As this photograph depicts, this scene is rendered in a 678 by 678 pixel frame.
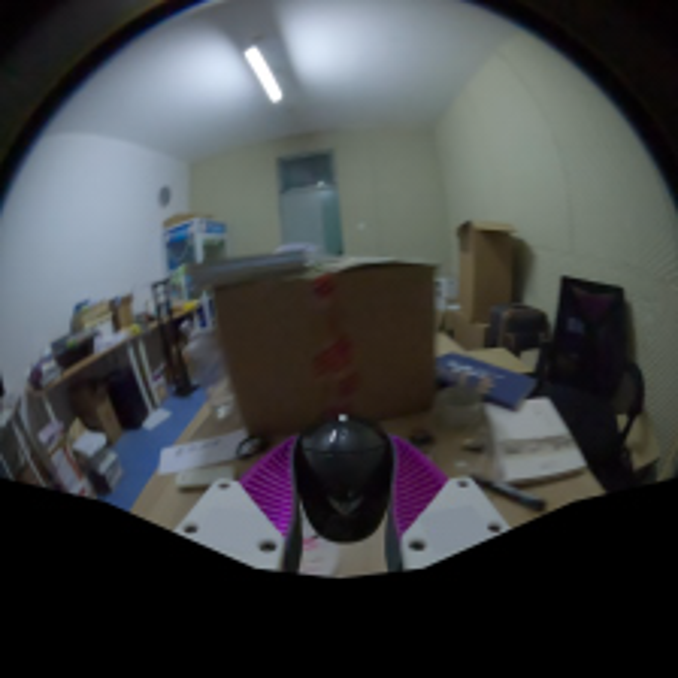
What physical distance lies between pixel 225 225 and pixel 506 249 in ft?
12.131

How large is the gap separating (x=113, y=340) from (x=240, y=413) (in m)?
2.023

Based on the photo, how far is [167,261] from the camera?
2971mm

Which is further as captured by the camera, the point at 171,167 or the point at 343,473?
the point at 171,167

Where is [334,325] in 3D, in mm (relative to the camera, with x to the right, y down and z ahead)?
(-9, -23, 461)

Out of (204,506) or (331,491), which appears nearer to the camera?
(204,506)

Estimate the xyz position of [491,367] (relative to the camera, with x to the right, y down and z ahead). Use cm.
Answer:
(42.7, 8.2, 65.2)

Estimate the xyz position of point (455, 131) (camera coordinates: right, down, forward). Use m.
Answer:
(1.430, -2.544, 2.234)

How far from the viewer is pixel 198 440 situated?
0.506 meters

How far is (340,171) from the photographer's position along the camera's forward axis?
10.675ft

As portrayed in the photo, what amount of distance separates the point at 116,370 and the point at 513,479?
264.9 cm

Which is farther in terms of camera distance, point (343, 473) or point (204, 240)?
point (204, 240)

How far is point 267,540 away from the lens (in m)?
0.065

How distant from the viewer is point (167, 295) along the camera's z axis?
2250 mm

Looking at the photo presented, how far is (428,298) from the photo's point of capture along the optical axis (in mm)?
476

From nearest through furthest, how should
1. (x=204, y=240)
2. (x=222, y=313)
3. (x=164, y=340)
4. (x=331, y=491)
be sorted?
(x=331, y=491) < (x=222, y=313) < (x=164, y=340) < (x=204, y=240)

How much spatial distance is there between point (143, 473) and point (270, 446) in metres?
1.454

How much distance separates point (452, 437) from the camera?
45.0 cm

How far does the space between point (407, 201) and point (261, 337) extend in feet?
11.976

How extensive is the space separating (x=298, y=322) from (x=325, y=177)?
365.3 centimetres

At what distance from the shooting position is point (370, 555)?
0.244m

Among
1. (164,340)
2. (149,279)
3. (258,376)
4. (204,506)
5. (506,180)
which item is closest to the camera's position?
(204,506)

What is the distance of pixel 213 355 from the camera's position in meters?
0.553
